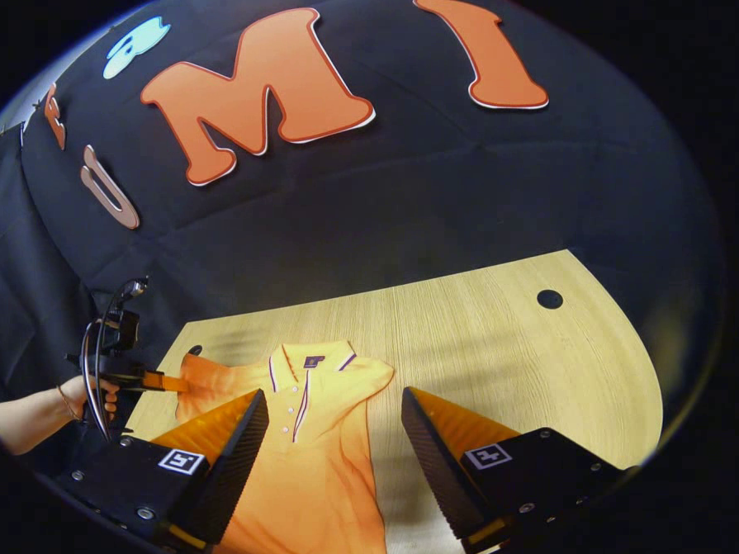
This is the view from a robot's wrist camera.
point-to-point distance the black cloth wall at x=375, y=211–the shirt at x=317, y=475 (centimetres):
47.2
the spot at x=513, y=323 distance from lens (centimetres):
40.6
3D dist the spot at x=513, y=323 to the spot at x=336, y=217 (centimetres):
37.4
d(the spot at x=432, y=280, the spot at x=290, y=241) (centimetres):
30.9
depth to the shirt at x=317, y=475 (centimetres):
24.9
